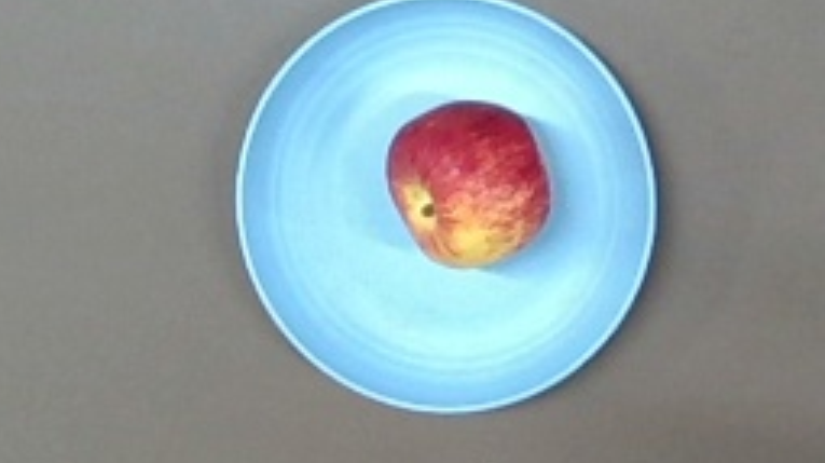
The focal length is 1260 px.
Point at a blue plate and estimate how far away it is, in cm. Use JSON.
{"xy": [412, 331], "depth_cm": 61.3}
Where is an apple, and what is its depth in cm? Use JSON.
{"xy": [470, 192], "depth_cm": 53.7}
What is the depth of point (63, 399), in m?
0.647
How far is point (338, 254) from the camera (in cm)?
61.4
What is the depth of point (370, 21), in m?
0.590
